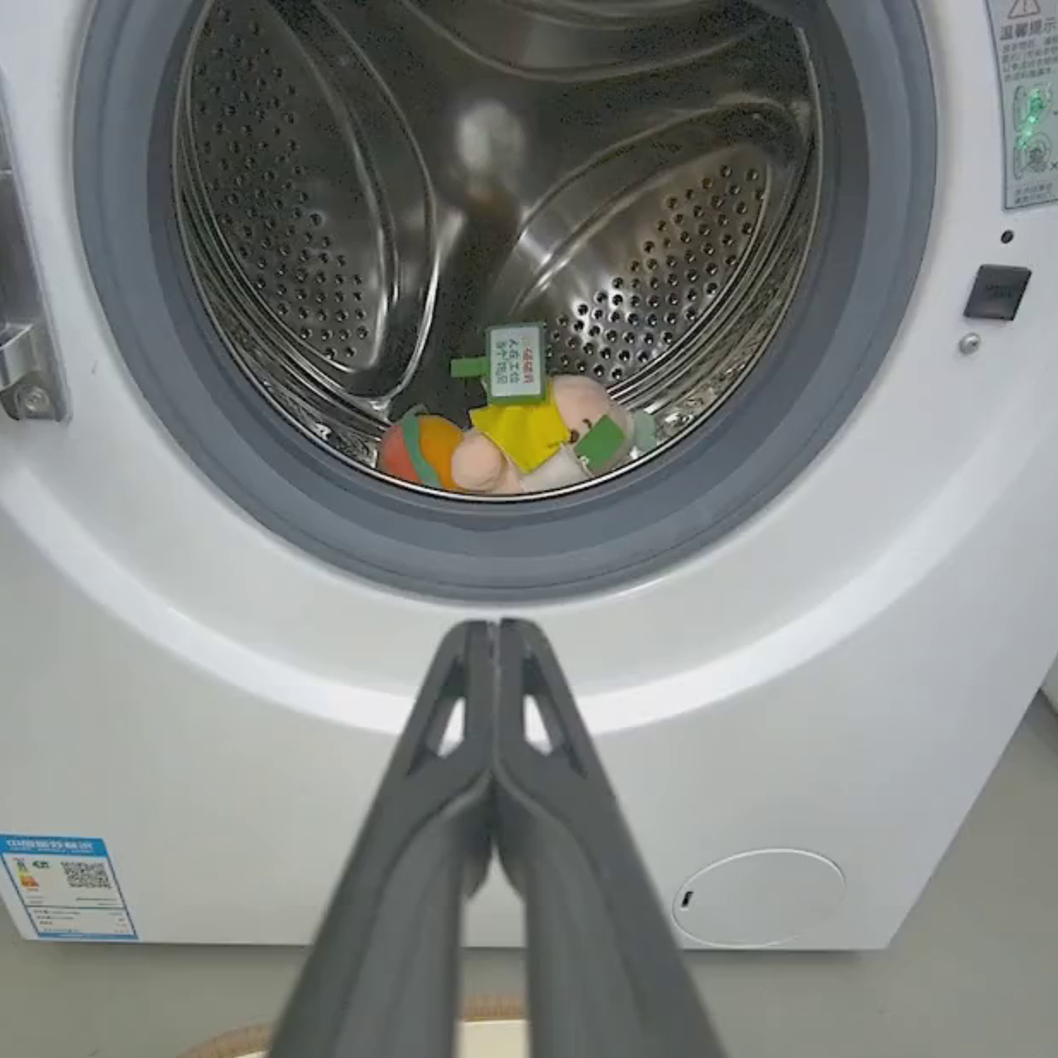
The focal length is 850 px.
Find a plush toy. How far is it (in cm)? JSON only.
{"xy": [546, 443], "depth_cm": 52.2}
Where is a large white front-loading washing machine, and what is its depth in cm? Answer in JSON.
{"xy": [873, 225], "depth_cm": 33.6}
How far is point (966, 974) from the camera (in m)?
0.624
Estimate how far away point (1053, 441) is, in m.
0.371
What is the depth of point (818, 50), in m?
0.314
